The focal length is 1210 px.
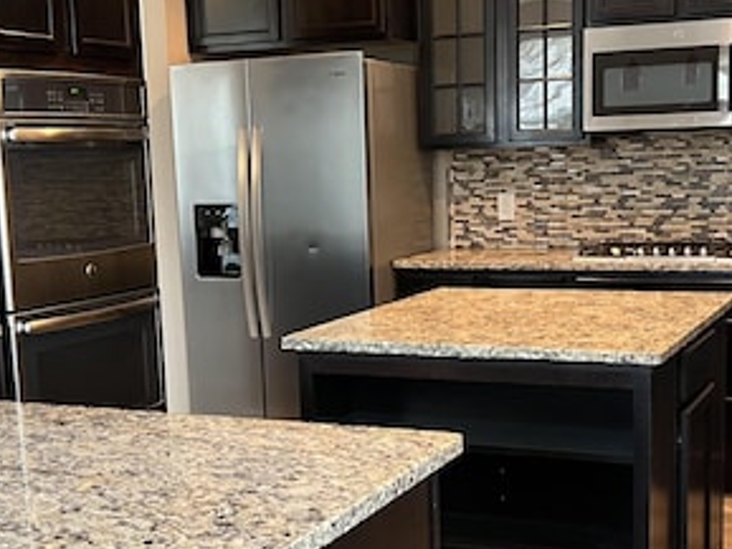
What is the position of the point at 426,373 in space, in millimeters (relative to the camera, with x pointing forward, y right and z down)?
(2795, 141, 229)

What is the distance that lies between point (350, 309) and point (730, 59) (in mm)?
1726

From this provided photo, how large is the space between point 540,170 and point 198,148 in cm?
149

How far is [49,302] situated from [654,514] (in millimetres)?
1893

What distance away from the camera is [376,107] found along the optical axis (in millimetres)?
4837

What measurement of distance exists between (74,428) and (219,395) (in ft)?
10.5

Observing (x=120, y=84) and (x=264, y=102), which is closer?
(x=120, y=84)

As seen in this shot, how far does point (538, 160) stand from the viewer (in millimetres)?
5376

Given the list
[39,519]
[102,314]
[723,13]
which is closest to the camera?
[39,519]

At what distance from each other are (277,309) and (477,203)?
44.0 inches

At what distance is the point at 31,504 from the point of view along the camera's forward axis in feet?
5.13

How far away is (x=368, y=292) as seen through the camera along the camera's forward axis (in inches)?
190

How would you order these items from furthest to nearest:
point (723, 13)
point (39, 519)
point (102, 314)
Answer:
point (723, 13) > point (102, 314) > point (39, 519)

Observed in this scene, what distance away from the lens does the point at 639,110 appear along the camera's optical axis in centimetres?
477

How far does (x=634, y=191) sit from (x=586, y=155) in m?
0.26

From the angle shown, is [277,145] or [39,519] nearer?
[39,519]

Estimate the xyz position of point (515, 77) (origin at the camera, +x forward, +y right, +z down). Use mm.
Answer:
(5042, 612, -804)

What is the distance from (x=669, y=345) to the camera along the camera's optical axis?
266 cm

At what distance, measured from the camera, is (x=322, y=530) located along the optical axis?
1423mm

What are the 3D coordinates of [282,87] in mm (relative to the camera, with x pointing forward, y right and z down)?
(4864, -330, -736)

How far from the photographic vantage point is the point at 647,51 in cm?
472

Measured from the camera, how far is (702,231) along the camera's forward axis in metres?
5.10

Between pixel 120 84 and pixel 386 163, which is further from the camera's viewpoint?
pixel 386 163
